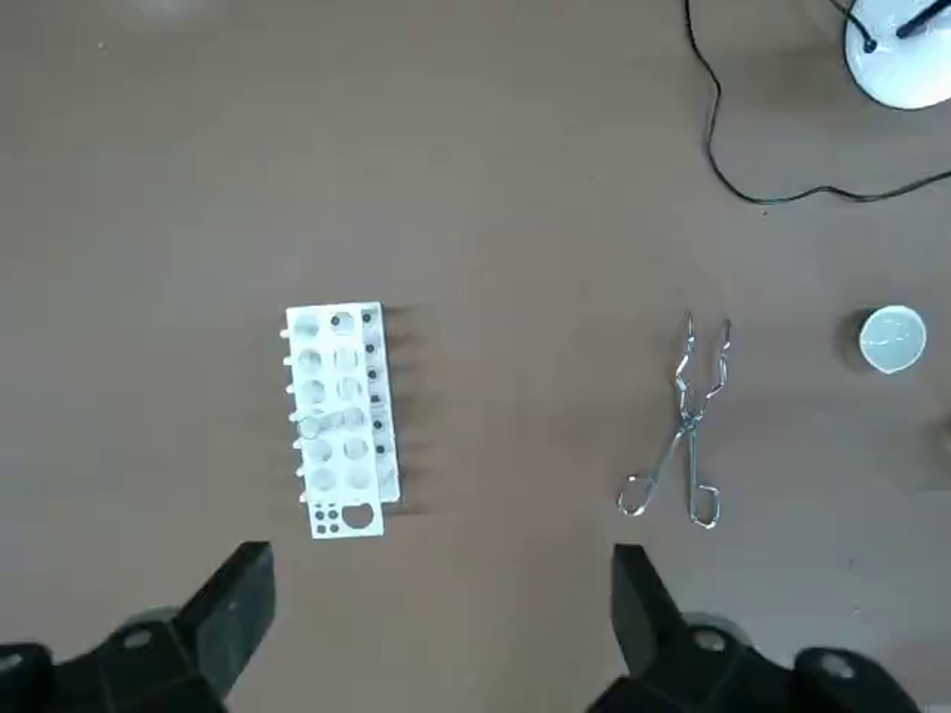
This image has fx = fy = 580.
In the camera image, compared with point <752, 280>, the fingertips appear lower.
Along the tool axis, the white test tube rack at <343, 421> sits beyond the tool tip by 38 centimeters.
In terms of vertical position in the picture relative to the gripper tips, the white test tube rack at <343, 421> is further up.
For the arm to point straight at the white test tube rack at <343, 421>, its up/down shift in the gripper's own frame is 5 centimeters down.
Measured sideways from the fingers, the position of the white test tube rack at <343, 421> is 12 centimeters left.
